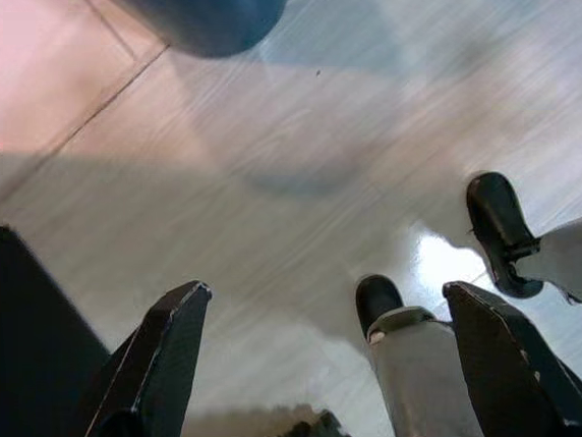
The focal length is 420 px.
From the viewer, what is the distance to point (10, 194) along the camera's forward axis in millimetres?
648

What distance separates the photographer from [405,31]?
591mm

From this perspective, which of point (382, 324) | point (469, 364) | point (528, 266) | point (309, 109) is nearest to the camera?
point (469, 364)

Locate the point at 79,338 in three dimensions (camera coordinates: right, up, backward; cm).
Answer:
(-30.2, -17.2, -59.7)

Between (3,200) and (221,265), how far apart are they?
354 millimetres

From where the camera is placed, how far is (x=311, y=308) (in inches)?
24.75

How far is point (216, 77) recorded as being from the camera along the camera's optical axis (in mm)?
622

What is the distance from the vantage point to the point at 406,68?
59.3cm

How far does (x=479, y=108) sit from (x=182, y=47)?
1.451 ft

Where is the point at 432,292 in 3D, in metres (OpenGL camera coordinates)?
(0.214, -0.112, -0.618)

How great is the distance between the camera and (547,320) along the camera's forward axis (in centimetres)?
60.6

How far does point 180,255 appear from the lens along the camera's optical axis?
639 millimetres

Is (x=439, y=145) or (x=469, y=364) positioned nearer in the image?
(x=469, y=364)

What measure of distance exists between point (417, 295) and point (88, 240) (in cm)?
51.5

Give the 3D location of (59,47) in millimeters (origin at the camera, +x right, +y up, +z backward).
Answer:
(-353, 261, -640)

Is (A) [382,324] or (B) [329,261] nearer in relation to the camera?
(A) [382,324]

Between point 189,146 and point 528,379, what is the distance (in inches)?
24.00

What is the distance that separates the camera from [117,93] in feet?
2.09

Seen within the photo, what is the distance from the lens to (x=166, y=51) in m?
0.62

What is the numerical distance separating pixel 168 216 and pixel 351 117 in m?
0.31

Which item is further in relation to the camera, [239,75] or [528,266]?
[239,75]

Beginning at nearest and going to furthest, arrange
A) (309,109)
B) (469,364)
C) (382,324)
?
(469,364)
(382,324)
(309,109)

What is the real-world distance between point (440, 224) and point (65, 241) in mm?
572
